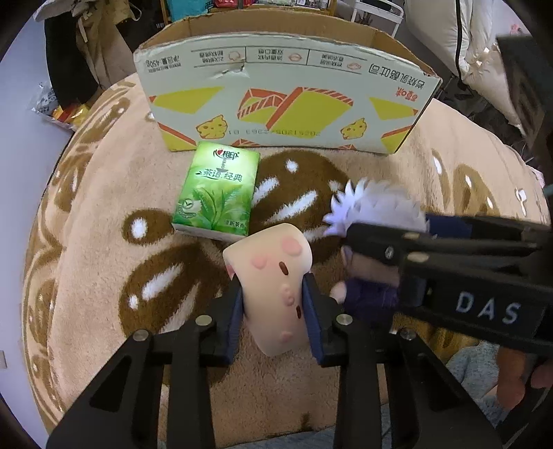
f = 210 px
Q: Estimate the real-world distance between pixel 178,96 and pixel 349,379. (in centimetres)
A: 19.0 centimetres.
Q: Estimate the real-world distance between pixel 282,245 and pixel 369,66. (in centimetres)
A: 14.1 centimetres.
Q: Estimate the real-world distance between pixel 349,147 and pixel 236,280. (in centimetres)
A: 17.0 centimetres.
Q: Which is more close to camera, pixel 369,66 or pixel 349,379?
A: Pixel 349,379.
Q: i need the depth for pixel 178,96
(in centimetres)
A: 13.0 centimetres.
